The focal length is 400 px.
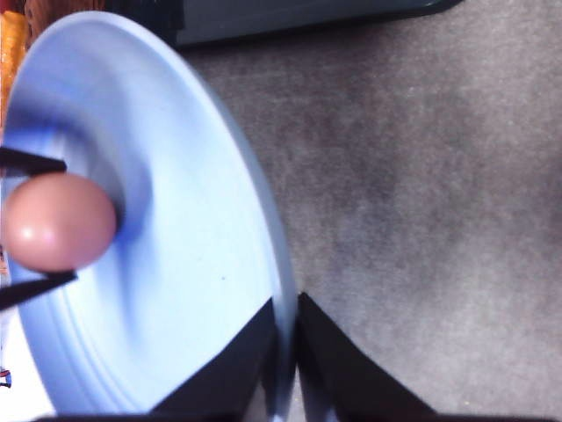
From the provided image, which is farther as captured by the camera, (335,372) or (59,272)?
(59,272)

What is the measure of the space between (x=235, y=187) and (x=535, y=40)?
0.388 feet

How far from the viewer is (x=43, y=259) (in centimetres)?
16.5

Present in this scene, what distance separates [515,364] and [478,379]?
16mm

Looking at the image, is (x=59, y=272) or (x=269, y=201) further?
(x=59, y=272)

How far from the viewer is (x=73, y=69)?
165 millimetres

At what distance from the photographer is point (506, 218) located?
0.148 meters

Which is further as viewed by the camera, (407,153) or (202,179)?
(407,153)

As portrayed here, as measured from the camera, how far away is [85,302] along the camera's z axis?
0.210m

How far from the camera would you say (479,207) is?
15.4cm

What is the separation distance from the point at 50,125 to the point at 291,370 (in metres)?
0.170

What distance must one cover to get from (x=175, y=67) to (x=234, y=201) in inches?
1.82

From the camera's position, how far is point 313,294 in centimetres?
20.0

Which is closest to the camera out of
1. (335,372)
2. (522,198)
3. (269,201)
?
(335,372)

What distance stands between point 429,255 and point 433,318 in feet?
0.086

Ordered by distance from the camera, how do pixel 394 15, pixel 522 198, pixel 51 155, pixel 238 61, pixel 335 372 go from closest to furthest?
pixel 335 372, pixel 522 198, pixel 394 15, pixel 51 155, pixel 238 61

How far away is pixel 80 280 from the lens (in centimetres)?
21.3

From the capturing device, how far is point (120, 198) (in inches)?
7.32

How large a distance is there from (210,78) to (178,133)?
0.351 feet

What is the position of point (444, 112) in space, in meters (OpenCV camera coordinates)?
(0.063, -0.039, 0.161)

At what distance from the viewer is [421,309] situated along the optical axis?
0.168 m

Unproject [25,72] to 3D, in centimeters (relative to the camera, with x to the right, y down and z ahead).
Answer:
(-11.1, -5.8, 16.8)

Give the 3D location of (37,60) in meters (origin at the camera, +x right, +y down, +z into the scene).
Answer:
(-0.102, -0.061, 0.162)
